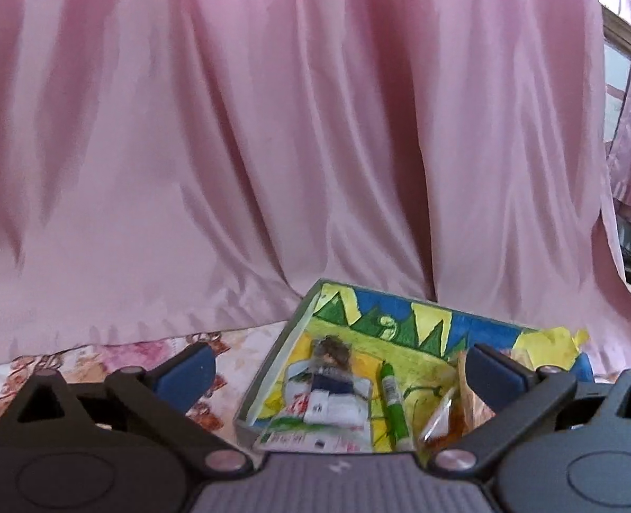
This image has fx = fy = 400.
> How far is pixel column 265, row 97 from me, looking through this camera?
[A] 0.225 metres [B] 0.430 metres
[B]
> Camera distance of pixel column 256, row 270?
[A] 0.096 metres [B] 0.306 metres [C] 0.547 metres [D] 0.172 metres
[C]
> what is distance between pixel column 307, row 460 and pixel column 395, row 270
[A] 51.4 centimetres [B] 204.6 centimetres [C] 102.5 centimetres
[A]
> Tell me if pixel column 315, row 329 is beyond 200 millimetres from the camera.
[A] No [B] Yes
[B]
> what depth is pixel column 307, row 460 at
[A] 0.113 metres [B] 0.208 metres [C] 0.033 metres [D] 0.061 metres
[D]
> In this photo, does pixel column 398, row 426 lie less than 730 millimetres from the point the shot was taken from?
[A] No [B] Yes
[B]
